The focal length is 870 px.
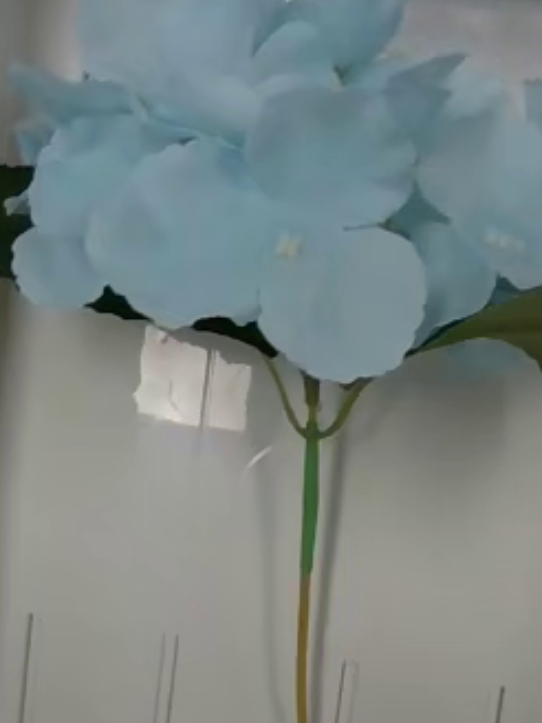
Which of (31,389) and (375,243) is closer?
(375,243)

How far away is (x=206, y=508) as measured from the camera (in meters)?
0.281

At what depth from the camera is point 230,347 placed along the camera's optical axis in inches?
11.18

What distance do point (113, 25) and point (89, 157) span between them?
0.031 metres

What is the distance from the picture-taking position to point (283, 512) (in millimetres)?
277

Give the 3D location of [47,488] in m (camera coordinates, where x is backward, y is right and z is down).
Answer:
(-0.290, -0.074, 0.043)

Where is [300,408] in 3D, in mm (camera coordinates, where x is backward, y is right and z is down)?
(-279, 10, 16)

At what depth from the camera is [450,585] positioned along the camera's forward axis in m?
0.266

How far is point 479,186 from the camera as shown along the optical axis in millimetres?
206

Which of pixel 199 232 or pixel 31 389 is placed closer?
pixel 199 232

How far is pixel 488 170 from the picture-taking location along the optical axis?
20.6 cm

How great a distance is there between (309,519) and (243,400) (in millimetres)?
44

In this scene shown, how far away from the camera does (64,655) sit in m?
0.285

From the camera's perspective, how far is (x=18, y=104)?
0.296 metres

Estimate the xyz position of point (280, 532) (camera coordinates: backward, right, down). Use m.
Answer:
(-0.277, 0.003, 0.056)

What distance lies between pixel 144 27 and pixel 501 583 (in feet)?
0.606

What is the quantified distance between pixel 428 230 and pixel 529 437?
94 millimetres

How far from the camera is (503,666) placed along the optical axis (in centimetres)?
26.1

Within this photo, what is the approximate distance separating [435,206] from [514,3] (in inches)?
4.04

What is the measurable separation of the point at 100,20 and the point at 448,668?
0.207 m
